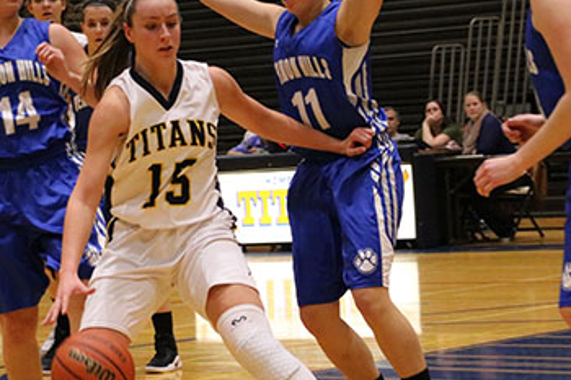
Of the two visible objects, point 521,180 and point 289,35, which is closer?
point 289,35

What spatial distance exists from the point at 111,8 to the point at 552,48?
3286 mm

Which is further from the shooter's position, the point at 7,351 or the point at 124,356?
the point at 7,351

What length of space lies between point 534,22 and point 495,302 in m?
4.71

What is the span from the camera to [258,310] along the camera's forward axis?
3838 mm

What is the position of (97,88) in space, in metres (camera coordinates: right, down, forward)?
(-0.59, -0.31, 4.30)

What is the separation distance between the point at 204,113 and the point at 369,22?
2.03ft

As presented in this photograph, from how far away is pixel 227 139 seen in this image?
16.8m

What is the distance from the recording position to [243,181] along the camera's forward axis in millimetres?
12631

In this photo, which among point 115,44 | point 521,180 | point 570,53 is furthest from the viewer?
point 521,180

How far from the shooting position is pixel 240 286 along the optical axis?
387cm

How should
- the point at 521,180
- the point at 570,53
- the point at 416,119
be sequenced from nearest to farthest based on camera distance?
the point at 570,53, the point at 521,180, the point at 416,119

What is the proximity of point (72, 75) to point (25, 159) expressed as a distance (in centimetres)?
34

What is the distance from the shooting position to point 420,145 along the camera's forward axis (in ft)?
44.5

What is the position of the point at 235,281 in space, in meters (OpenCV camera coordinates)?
(-0.14, 0.25, 3.86)

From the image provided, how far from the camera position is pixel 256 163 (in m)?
12.4

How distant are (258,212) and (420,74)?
4.01 meters

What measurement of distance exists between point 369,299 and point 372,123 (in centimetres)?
59

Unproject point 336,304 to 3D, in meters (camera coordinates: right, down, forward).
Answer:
(0.16, 0.36, 4.39)

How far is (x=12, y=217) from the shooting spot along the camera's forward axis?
446 cm

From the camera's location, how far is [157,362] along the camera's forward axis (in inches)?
254

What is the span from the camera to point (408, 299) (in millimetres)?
8487

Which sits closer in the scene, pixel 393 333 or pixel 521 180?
pixel 393 333
